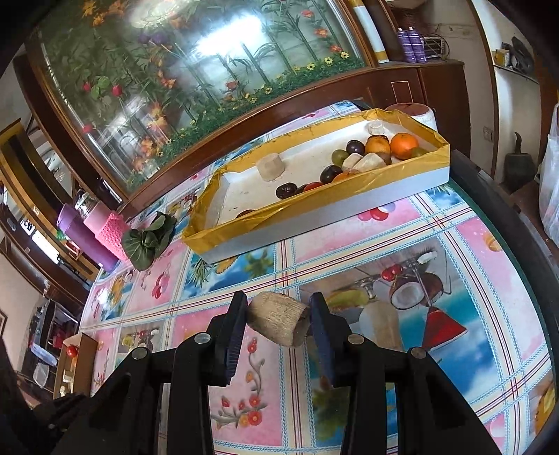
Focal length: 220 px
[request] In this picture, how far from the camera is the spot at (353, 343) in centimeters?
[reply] Roughly 7.4cm
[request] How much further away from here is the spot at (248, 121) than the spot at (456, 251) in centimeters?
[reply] Roughly 87.2cm
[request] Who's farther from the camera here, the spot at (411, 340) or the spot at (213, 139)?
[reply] The spot at (213, 139)
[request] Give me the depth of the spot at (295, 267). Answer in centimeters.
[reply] Roughly 19.0cm
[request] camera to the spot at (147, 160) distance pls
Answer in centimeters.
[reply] Roughly 113.8cm
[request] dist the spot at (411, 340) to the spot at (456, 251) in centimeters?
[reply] Roughly 7.8cm
